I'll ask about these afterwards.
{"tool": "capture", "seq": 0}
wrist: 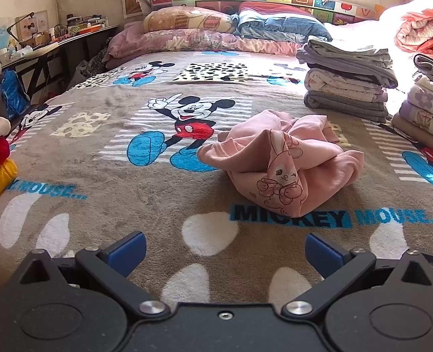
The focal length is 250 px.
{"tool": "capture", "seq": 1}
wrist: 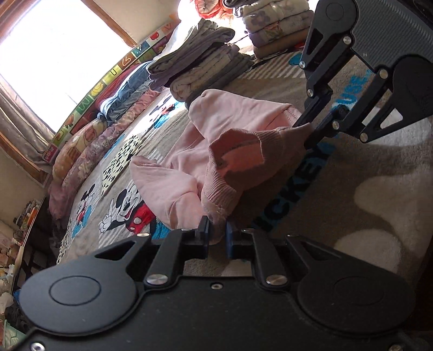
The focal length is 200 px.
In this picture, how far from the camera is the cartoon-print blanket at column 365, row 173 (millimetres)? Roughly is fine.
From where the picture was taken, the cartoon-print blanket at column 365, row 173 is about 178 mm away.
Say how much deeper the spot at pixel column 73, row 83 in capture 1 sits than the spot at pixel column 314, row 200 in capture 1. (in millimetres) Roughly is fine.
Relative to the spot at pixel column 314, row 200 in capture 1, the spot at pixel column 73, row 83 in capture 1 is further back by 1085 mm.
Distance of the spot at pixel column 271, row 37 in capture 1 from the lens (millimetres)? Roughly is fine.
Measured from the camera, the spot at pixel column 271, row 37 in capture 1 is 467 mm away.
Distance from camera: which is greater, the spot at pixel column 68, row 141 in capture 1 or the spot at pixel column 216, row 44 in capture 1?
When the spot at pixel column 68, row 141 in capture 1 and the spot at pixel column 216, row 44 in capture 1 are compared by camera distance, the farther is the spot at pixel column 68, row 141 in capture 1.
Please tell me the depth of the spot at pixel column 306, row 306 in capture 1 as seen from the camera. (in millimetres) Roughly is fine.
The camera sees the spot at pixel column 306, row 306 in capture 1 at a depth of 45 mm.
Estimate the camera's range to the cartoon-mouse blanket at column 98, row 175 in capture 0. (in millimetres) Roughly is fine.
Measured from the camera, the cartoon-mouse blanket at column 98, row 175 in capture 0 is 414 mm away.
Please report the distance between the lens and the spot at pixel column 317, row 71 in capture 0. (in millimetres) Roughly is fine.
The distance between the camera and the spot at pixel column 317, row 71 in capture 0 comes out to 589 mm.
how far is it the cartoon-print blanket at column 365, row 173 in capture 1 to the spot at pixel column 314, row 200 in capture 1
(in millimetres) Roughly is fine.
The distance from the cartoon-print blanket at column 365, row 173 in capture 1 to the spot at pixel column 314, row 200 in capture 1 is 68 mm.
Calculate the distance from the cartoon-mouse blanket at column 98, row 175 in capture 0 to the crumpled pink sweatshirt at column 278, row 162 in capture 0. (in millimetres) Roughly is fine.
Taking depth into account, the cartoon-mouse blanket at column 98, row 175 in capture 0 and the crumpled pink sweatshirt at column 278, row 162 in capture 0 are 313 mm apart.
